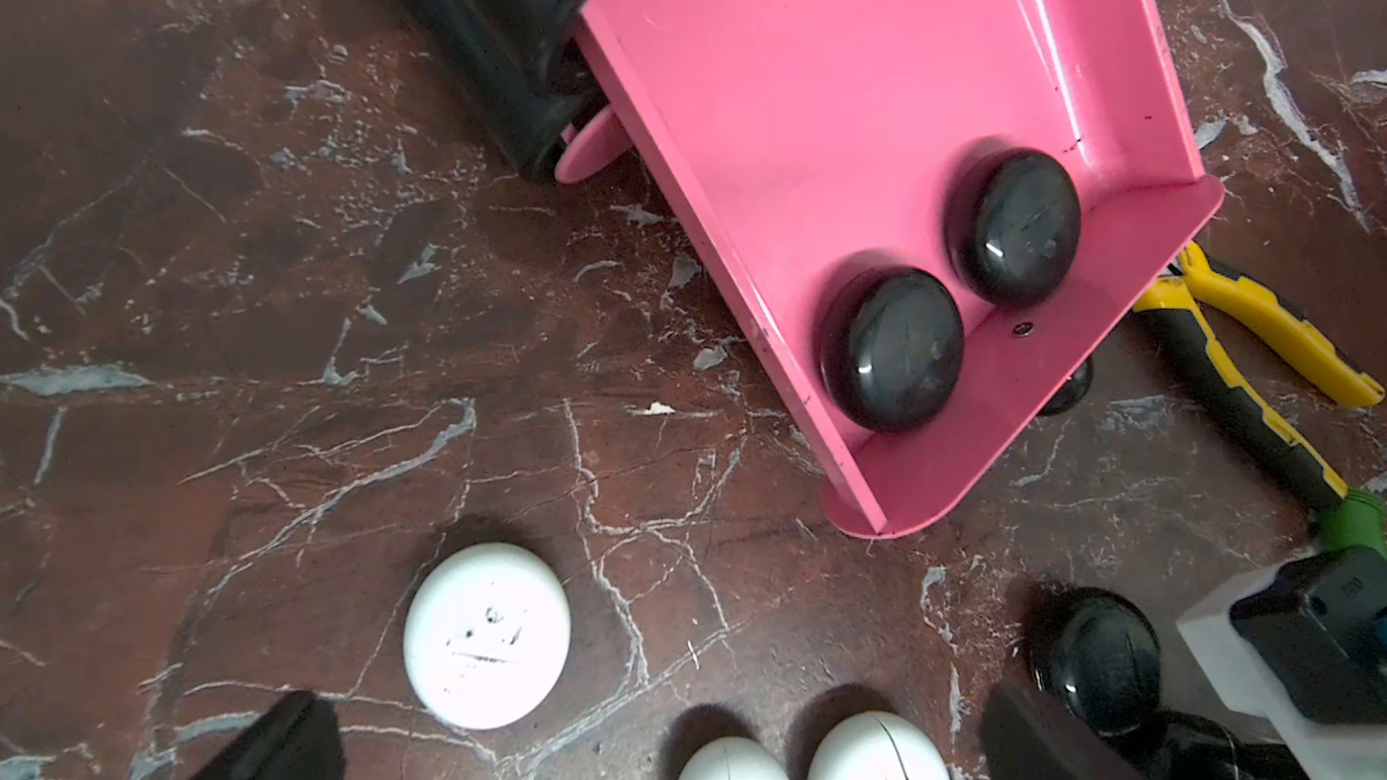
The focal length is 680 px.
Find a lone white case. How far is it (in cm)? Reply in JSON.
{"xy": [487, 633], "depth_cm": 20.1}
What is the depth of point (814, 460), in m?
0.254
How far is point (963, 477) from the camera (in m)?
0.193
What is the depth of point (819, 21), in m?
0.205
